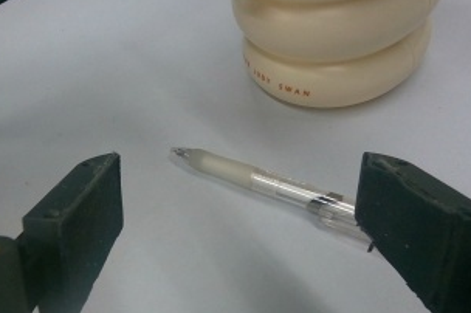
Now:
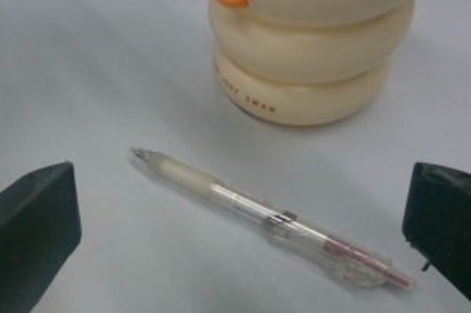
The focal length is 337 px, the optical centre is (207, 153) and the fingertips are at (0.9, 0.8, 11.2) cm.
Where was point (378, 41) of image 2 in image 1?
[411, 3]
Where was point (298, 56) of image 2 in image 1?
[325, 34]
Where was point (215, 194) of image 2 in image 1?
[255, 183]
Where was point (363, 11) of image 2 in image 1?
out of view
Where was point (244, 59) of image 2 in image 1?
[271, 47]
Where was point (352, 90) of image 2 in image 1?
[389, 62]
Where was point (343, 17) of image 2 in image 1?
out of view
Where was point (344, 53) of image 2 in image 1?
[374, 22]
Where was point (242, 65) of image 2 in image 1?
[270, 53]
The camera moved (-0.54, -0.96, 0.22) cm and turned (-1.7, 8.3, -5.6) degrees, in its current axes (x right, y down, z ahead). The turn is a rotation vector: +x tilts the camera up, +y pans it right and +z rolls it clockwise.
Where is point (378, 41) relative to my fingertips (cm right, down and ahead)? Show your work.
Match in image 1: (411, 3)
Lens distortion: small
Corrected for the turn = (411, 3) rotated by (1.7, -8.3, 5.6) degrees = (364, 20)
Disparity in y = 20 - 41 = -21 px
Pixels from centre = 20 - 153 = -133 px
Depth = (focal length * move down - pixels from centre * move ahead) / disparity = (337 * (-0.96) - (-133) * 0.22) / (-21) = (-323.52 - (-29.26)) / (-21) = -294.26 / (-21) = 14.0 cm
Right of the camera = (x - centre x) * depth / focal length = (378 - 207) * 14.0 / 337 = 7.1 cm
Down from the camera = (y - centre y) * depth / focal length = (41 - 153) * 14.0 / 337 = -4.7 cm
From the fingertips = (right, down, depth) - fingertips = (7.1, -4.7, 14.0) - (0.9, 0.8, 11.2) = (6.2, -5.5, 2.8) cm
Between the fingers? no
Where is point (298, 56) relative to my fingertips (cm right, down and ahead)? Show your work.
Match in image 1: (325, 34)
Lens distortion: small
Corrected for the turn = (325, 34) rotated by (1.7, -8.3, 5.6) degrees = (284, 37)
Disparity in y = 37 - 56 = -19 px
Pixels from centre = 37 - 153 = -116 px
Depth = (focal length * move down - pixels from centre * move ahead) / disparity = (337 * (-0.96) - (-116) * 0.22) / (-19) = (-323.52 - (-25.52)) / (-19) = -298 / (-19) = 15.7 cm
Right of the camera = (x - centre x) * depth / focal length = (298 - 207) * 15.7 / 337 = 4.2 cm
Down from the camera = (y - centre y) * depth / focal length = (56 - 153) * 15.7 / 337 = -4.5 cm
From the fingertips = (right, down, depth) - fingertips = (4.2, -4.5, 15.7) - (0.9, 0.8, 11.2) = (3.3, -5.3, 4.5) cm
Between the fingers? no
